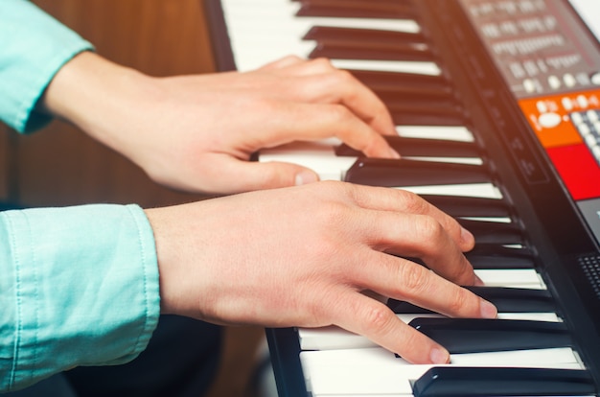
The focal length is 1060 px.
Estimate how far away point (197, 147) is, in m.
0.609
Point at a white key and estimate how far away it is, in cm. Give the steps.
Pixel: (361, 341)
Endpoints: (300, 341), (553, 313)
Size in pixels = √((553 − 300)² + (341 − 313)²) = 255 px
True size ≈ 12.8 cm
Distance = focal length × true size / size in pixels = 1060 × 12.8 / 255 = 53.2 cm
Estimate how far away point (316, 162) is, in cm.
62.1
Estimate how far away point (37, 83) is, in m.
0.662
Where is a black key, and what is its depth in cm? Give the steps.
Pixel: (496, 298)
Endpoints: (387, 304), (552, 300)
Size in pixels = √((552 − 387)² + (304 − 300)²) = 165 px
True size ≈ 8.6 cm
Distance = focal length × true size / size in pixels = 1060 × 8.6 / 165 = 55.2 cm
